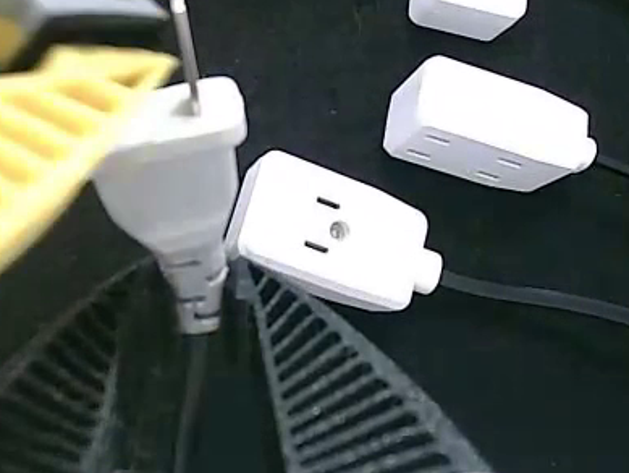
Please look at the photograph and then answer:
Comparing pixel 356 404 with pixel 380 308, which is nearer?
pixel 356 404

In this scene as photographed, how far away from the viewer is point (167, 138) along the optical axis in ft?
0.328

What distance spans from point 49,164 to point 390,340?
155 mm

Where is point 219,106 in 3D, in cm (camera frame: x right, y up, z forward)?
(-1.3, 1.8, 10.2)

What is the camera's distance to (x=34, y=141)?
63mm

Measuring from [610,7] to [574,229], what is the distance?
75mm

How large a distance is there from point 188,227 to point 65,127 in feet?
0.159

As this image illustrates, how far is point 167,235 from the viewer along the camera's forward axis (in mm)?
113

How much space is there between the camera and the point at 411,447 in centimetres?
8.8

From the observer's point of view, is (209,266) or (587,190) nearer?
(209,266)

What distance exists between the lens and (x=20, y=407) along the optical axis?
0.089m

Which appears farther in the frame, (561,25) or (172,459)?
(561,25)

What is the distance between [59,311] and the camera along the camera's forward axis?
183 millimetres

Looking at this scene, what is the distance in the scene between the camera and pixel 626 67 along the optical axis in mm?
240

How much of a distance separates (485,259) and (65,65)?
0.168 metres

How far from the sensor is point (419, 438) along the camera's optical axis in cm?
8.9

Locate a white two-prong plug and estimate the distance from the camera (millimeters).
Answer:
(170, 170), 104 millimeters

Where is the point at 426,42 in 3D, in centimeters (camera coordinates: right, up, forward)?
(3.4, 5.8, 22.2)
